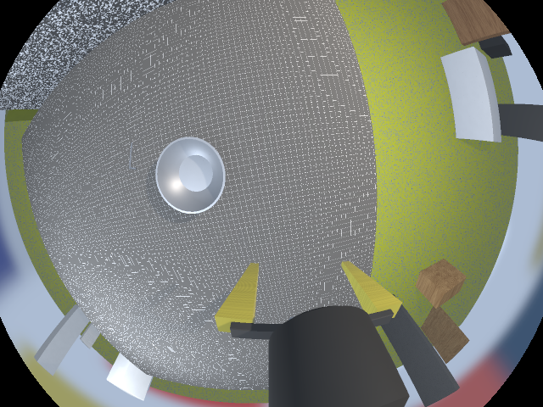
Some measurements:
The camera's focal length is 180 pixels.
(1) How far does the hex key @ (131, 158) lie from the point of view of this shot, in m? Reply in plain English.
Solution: Somewhere near 0.249 m.
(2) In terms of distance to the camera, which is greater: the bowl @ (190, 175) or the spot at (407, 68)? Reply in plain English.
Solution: That would be the spot at (407, 68).
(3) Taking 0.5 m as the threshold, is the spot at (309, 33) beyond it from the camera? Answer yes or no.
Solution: no
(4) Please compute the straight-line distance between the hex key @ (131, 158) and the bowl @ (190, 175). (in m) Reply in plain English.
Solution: ~0.127 m
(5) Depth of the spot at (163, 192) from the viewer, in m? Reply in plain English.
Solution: I'd estimate 0.240 m.
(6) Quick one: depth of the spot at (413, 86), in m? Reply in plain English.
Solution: Roughly 0.747 m from the viewpoint.
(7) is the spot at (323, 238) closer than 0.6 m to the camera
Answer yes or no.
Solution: yes
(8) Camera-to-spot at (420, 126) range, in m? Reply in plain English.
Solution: The depth is 0.826 m.
